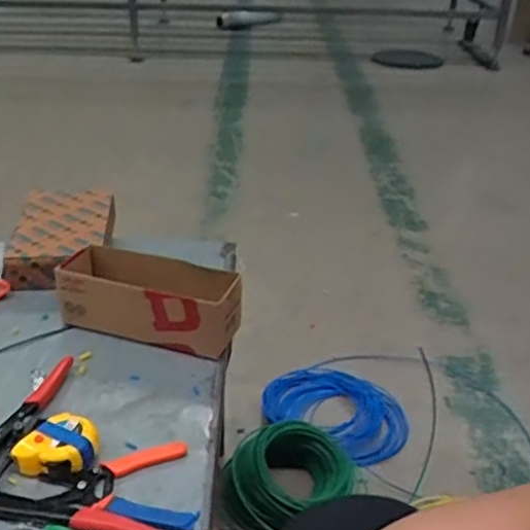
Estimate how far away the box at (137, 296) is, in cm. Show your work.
Edges: (55, 278), (240, 319)
Physical size ≈ 24.5 cm
Size in pixels = √((240 - 55)² + (319 - 278)²) = 189 px
Focal length ≈ 680 px
Distance = focal length · physical size / size in pixels = 680 · 24.5 / 189 = 88.1 cm
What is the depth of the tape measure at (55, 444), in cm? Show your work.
Edges: (11, 450), (99, 450)
Physical size ≈ 8.8 cm
Size in pixels = 99 - 11 = 88 px
Distance = focal length · physical size / size in pixels = 680 · 8.8 / 88 = 68.0 cm
